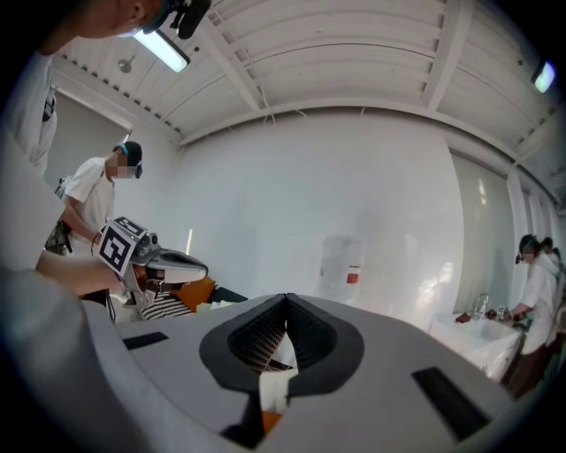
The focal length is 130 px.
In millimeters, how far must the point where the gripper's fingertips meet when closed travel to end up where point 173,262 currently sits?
188

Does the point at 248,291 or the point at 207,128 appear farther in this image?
the point at 207,128

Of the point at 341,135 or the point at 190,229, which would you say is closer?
the point at 341,135

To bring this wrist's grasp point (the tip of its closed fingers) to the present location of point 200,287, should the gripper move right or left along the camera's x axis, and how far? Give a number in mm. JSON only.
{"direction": "left", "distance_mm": 795}

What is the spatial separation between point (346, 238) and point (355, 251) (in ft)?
0.304

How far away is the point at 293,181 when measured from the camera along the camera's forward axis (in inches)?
43.43

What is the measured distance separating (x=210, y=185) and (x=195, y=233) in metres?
0.613

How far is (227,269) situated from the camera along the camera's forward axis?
1.188m

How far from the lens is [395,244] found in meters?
0.755

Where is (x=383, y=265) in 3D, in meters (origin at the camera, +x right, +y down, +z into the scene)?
(0.650, 0.254, 0.763)

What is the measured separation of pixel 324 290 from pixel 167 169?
297.0cm

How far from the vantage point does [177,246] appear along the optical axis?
1.548 metres

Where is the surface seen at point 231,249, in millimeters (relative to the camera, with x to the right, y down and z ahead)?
(-516, 201, 1207)

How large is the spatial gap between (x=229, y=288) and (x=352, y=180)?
1417 mm

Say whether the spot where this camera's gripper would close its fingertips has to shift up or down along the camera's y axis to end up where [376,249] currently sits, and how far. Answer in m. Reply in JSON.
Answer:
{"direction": "down", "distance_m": 0.096}

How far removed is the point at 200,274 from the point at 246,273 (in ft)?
3.255

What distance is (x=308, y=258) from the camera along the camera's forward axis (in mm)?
957

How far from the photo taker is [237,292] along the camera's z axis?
43.72 inches

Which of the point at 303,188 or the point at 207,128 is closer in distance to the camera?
the point at 303,188

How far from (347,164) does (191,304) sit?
1887mm

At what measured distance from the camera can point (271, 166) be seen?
1.209 metres

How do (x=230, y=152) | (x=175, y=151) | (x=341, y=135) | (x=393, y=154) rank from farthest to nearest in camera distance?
(x=175, y=151) → (x=230, y=152) → (x=341, y=135) → (x=393, y=154)

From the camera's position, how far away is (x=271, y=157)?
1.235 meters

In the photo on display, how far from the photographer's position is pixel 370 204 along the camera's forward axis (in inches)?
33.81

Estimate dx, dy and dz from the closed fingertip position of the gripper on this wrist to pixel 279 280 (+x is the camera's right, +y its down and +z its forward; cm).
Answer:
(-3.9, 35.3, 89.6)

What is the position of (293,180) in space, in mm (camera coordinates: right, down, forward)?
(62, -409, 1106)

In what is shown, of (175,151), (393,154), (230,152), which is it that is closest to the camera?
(393,154)
